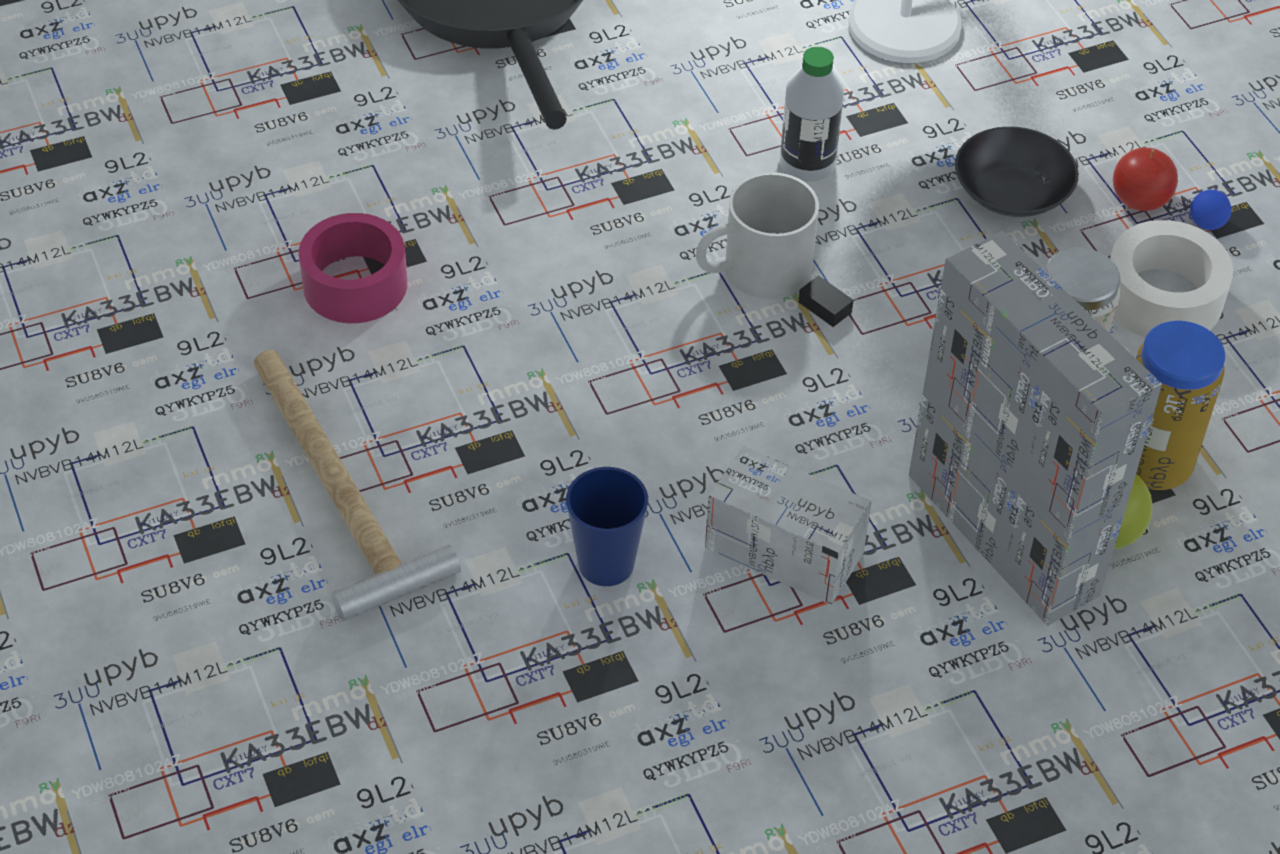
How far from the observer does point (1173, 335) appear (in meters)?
2.03

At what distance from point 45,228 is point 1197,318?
1.11 meters

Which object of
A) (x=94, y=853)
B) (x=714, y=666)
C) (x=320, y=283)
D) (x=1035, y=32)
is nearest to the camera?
(x=94, y=853)

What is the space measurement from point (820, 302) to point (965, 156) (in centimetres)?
25.0

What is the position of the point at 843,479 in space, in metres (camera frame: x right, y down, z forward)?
(0.183, 0.047, 2.117)

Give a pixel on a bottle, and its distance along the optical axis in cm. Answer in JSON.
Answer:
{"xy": [812, 118], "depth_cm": 229.5}

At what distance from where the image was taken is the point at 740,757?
6.327 ft

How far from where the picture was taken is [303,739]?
1.93m

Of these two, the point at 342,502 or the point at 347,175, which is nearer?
the point at 342,502

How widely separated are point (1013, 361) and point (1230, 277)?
0.44 meters

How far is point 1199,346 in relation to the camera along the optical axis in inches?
79.58

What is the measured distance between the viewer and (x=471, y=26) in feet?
8.19

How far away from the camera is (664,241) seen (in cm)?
230.4

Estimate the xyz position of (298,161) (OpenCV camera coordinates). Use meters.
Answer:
(-0.344, -0.268, 2.366)

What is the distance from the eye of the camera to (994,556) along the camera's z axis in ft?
6.71

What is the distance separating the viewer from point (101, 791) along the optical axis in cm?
189.7

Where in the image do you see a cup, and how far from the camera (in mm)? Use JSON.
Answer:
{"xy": [606, 523], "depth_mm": 2047}

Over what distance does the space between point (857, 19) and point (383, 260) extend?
0.59 meters

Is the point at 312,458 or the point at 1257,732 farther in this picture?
the point at 312,458
